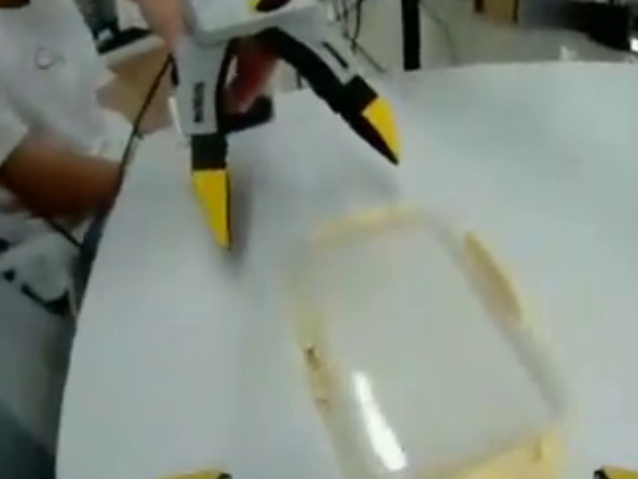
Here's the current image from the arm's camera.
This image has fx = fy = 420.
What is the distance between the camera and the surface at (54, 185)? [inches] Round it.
About 23 inches from the camera.
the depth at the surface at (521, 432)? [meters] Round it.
The camera is 0.16 meters from the surface at (521, 432).
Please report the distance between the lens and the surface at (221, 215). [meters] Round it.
About 0.25 meters.
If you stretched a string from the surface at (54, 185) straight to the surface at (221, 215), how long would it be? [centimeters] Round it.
Looks like 50 centimeters.
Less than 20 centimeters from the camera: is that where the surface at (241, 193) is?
no
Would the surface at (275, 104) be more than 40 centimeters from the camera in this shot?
yes
